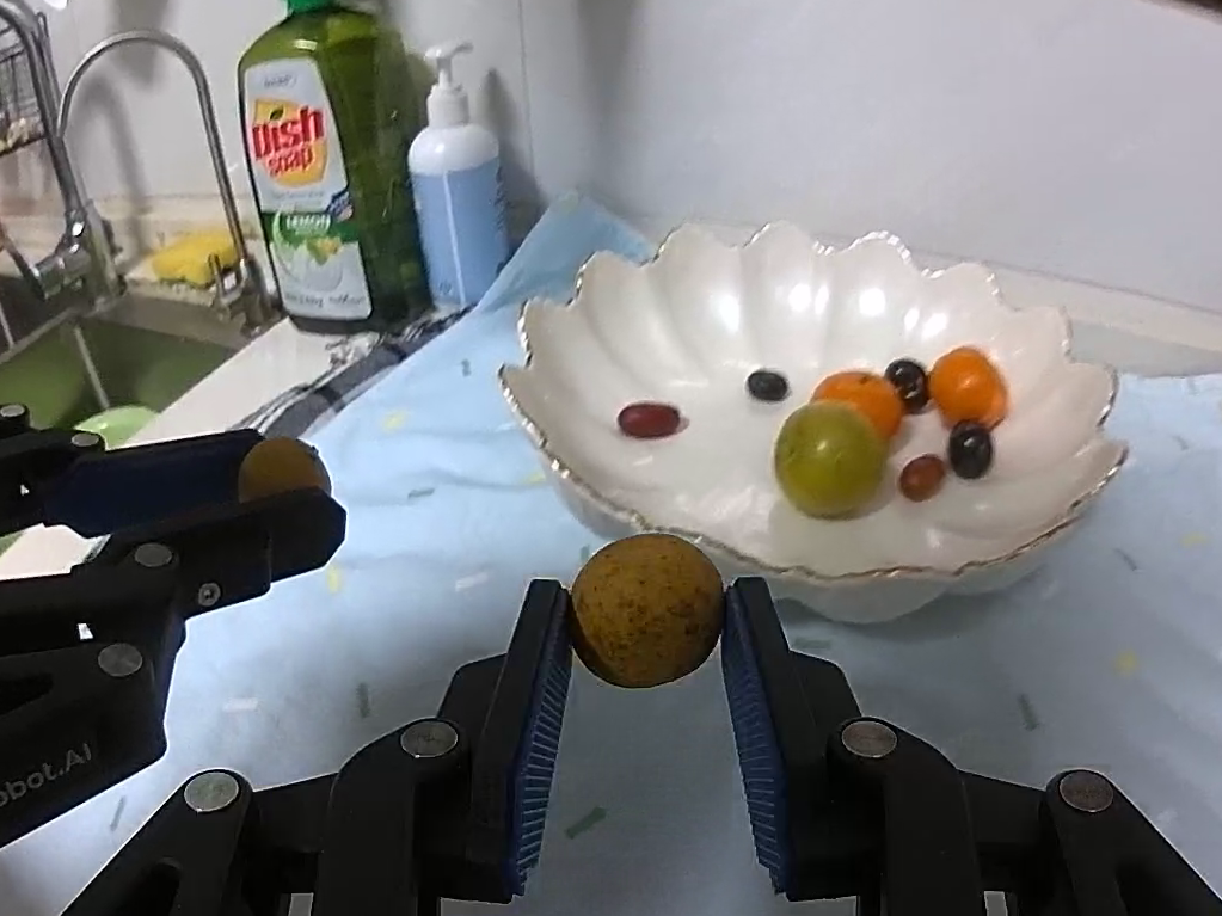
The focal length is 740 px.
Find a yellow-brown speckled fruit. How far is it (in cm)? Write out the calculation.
Pixel: (645, 600)
Edge pixels: (647, 534), (647, 686)
Size in the image = 686 - 534 = 152 px
Physical size: about 2.5 cm
Depth = focal length * physical size / size in the image = 740 * 2.5 / 152 = 12.2 cm
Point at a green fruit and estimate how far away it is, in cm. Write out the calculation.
Pixel: (830, 454)
Edge pixels: (825, 517), (835, 402)
Size in the image = sqrt((835 - 825)^2 + (517 - 402)^2) = 115 px
Physical size: about 5.0 cm
Depth = focal length * physical size / size in the image = 740 * 5.0 / 115 = 32.2 cm
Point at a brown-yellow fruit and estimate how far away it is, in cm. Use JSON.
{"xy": [280, 465], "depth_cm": 14.7}
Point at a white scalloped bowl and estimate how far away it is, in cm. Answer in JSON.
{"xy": [679, 330], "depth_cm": 42.7}
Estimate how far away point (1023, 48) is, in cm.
34.6
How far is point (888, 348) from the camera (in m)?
0.414
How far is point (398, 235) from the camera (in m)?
0.464
